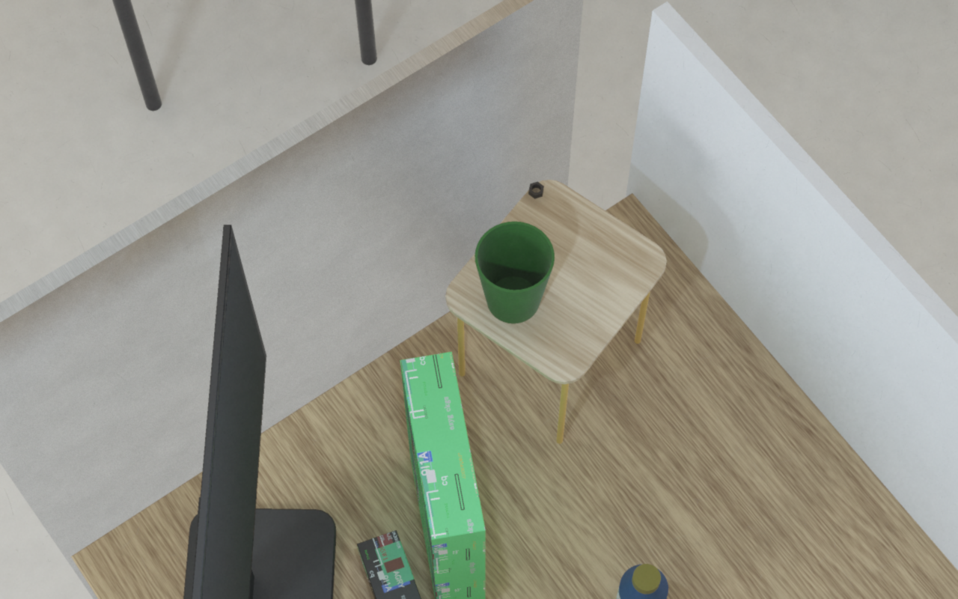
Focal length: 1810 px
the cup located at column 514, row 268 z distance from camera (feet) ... 6.5
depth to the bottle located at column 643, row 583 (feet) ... 6.4
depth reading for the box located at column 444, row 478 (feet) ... 6.0
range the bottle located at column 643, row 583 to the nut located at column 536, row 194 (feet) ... 1.5
